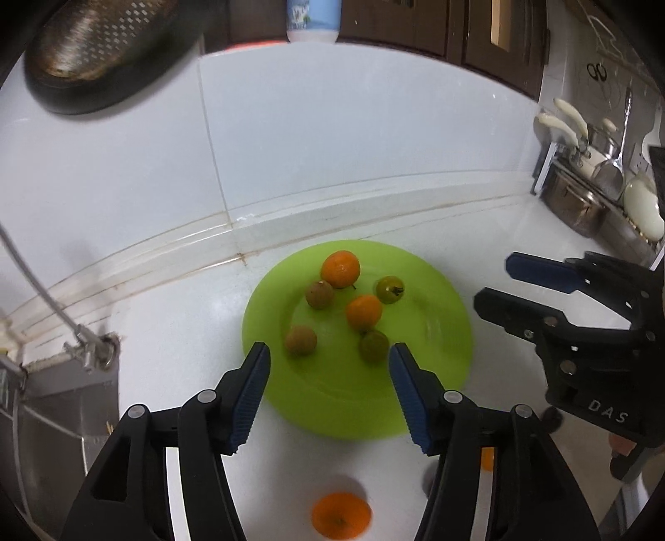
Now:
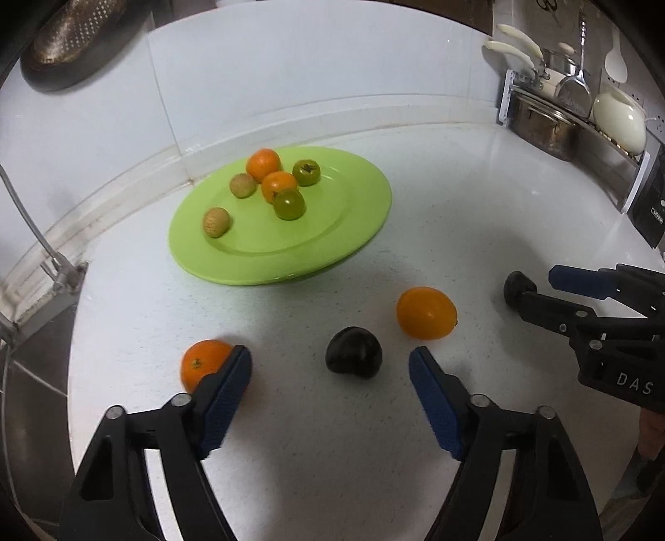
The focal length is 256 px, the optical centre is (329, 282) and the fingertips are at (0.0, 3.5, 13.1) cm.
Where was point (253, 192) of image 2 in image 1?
[330, 302]
